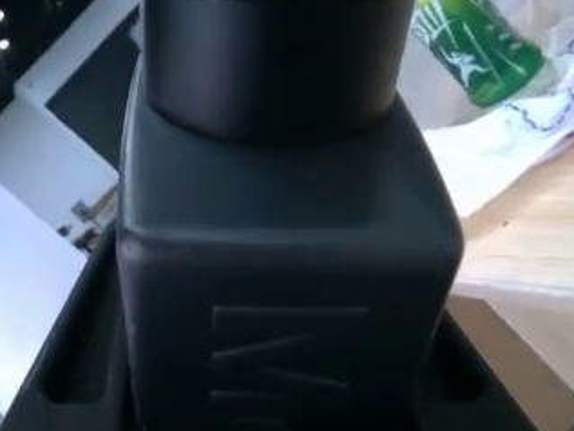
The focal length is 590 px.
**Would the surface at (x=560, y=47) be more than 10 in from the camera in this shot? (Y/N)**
Y.

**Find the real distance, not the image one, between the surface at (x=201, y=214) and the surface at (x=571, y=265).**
373 mm

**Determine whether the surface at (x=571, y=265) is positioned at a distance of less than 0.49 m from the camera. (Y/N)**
Y.

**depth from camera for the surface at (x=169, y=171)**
I'd say 65 mm.

